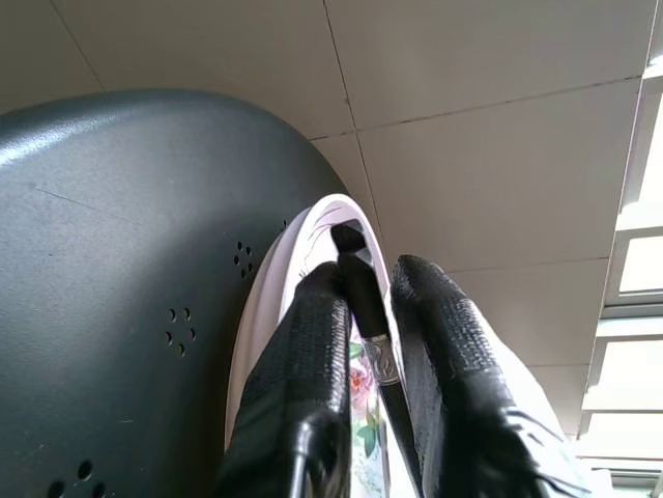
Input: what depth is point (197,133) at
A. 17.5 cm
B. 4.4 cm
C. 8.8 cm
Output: A
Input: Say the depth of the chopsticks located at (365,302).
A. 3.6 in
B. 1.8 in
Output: A
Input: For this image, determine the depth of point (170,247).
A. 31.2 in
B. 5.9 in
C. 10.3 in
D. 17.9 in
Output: B
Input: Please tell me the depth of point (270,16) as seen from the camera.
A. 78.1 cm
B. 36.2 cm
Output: B
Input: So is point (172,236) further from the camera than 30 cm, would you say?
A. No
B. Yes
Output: A
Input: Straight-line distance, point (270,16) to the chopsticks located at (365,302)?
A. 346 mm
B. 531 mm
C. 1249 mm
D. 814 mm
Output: A
